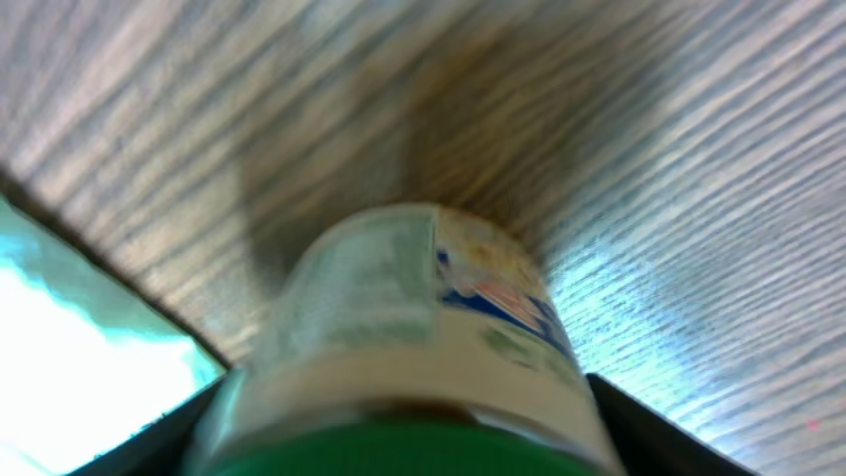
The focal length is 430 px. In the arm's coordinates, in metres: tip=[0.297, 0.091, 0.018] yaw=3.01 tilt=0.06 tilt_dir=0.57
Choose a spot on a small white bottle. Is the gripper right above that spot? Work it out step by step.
Small white bottle: at (411, 329)
Going straight down, the gripper lands at: (423, 320)
Gap right in the image ≈ 0.001 m
Gap up in the image ≈ 0.032 m (measured in the arm's xy plane; from this camera angle, the point appears below the landing spot)
Image right, in the arm's axes = (cos(yaw), sin(yaw)) = (cos(3.01), sin(3.01)) = (-0.991, 0.131)
Image up, in the arm's axes = (-sin(yaw), cos(yaw)) = (-0.131, -0.991)
Move = gap right · image right + gap up · image up = 0.001 · (-0.991, 0.131) + 0.032 · (-0.131, -0.991) = (-0.005, -0.032) m
Target = tip + move = (0.297, 0.091) + (-0.005, -0.032) = (0.292, 0.059) m
Distance to move = √((-0.005)² + (-0.032)²) = 0.032 m
Lined up (within 0.02 m)? 0.032 ≥ 0.02, so no
